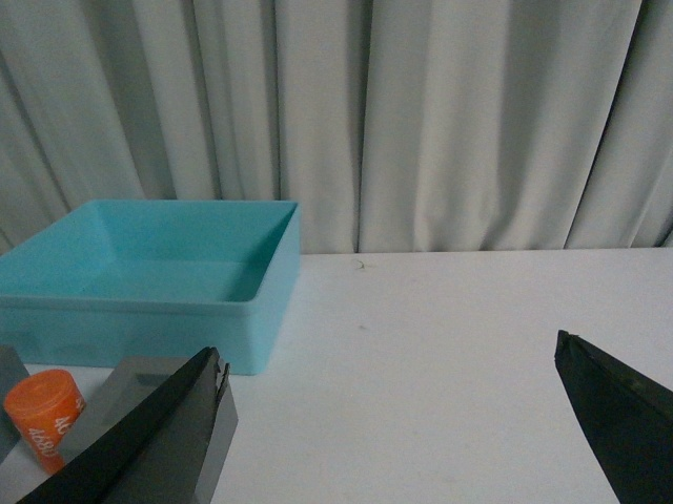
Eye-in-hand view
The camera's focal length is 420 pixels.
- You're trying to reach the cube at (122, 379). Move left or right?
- Left
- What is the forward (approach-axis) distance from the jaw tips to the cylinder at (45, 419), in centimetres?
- 13.8 cm
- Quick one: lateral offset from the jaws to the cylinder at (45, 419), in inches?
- Left by 9.2 in
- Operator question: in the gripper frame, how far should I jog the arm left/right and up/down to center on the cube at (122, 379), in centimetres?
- Left by 18.4 cm, down by 18.6 cm
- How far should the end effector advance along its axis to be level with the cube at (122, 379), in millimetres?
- 167 mm
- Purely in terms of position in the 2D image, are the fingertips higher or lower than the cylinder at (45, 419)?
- Higher
